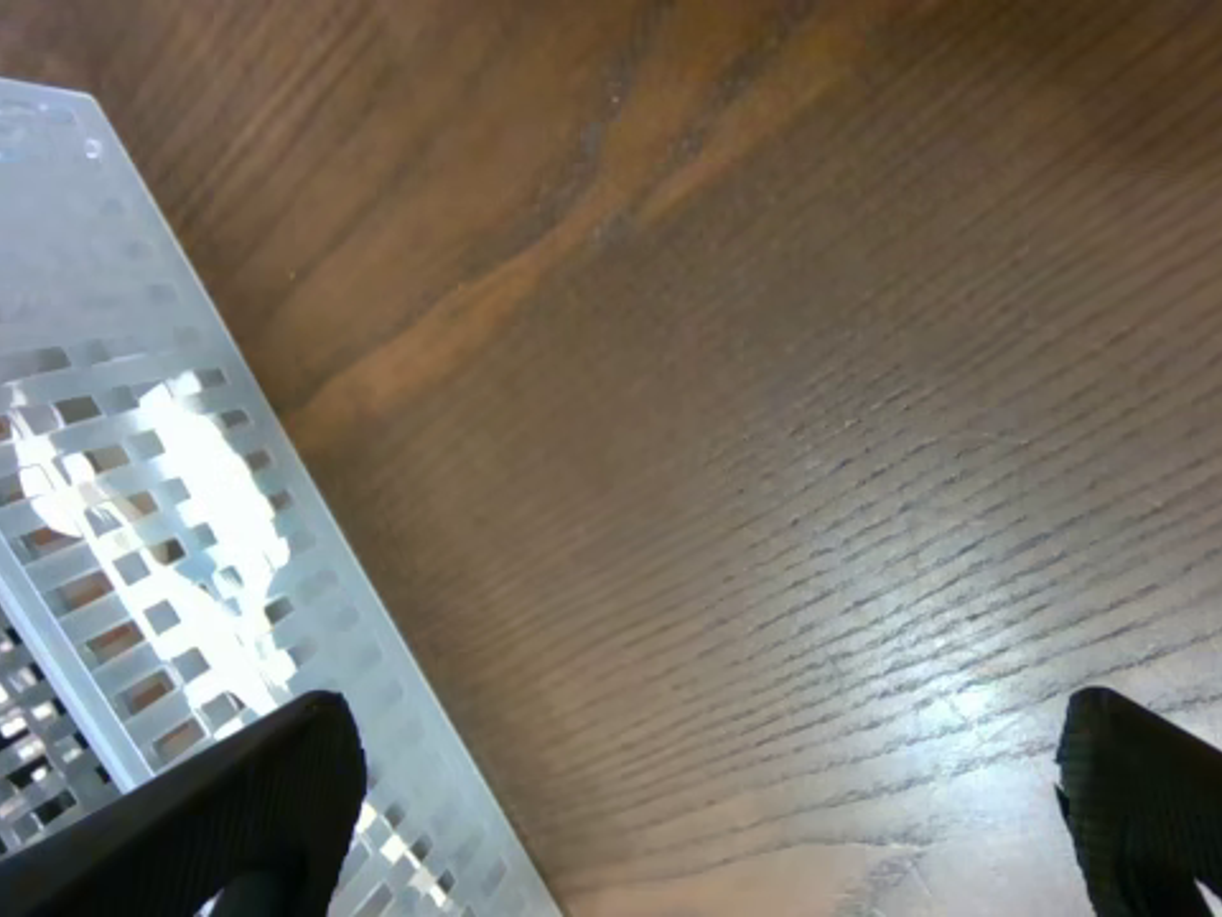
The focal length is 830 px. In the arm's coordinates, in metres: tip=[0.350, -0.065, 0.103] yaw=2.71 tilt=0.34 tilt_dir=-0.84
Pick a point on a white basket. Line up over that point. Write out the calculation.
White basket: at (151, 594)
Spot straight below the gripper: (845, 468)
Gap right in the image ≈ -0.162 m
Gap up in the image ≈ -0.034 m
Image right, in the arm's axes = (cos(yaw), sin(yaw)) = (cos(2.71), sin(2.71)) = (-0.908, 0.418)
Image up, in the arm's axes = (-sin(yaw), cos(yaw)) = (-0.418, -0.908)
Move = gap right × image right + gap up × image up = -0.162 × (-0.908, 0.418) + (-0.034) × (-0.418, -0.908) = (0.161, -0.037) m
New position = tip + move = (0.350, -0.065) + (0.161, -0.037) = (0.511, -0.102) m
Distance to move = √(0.161² + (-0.037)²) = 0.165 m
Lined up before the move (within 0.02 m)? 0.165 ≥ 0.02, so no
